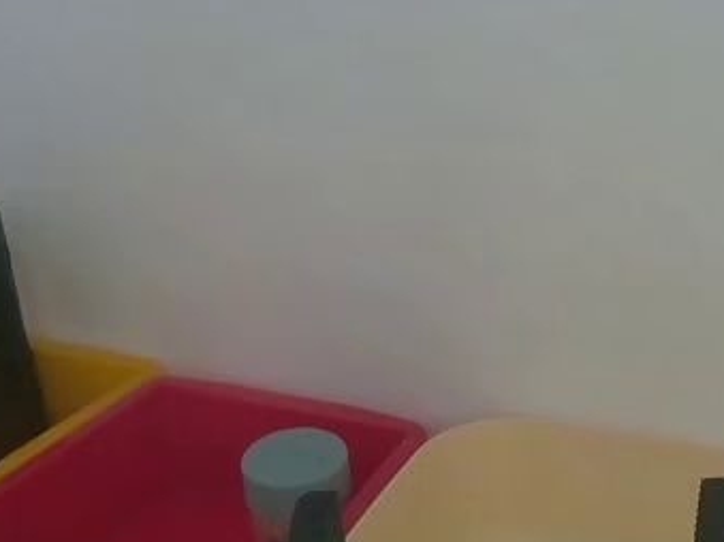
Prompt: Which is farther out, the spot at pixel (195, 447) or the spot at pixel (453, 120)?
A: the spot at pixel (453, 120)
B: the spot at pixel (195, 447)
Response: B

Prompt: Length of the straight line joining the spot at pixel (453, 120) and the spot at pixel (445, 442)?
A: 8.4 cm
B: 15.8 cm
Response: B

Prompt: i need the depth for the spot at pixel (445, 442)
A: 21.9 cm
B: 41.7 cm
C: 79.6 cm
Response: B

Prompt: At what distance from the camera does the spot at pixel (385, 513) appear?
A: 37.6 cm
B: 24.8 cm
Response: A

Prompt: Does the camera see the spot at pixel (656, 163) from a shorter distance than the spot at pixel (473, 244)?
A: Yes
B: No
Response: A

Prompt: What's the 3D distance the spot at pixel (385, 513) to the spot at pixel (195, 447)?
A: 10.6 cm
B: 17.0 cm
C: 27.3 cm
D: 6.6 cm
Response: B

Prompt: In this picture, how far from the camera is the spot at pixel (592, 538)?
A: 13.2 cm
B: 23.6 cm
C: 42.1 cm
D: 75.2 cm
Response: C

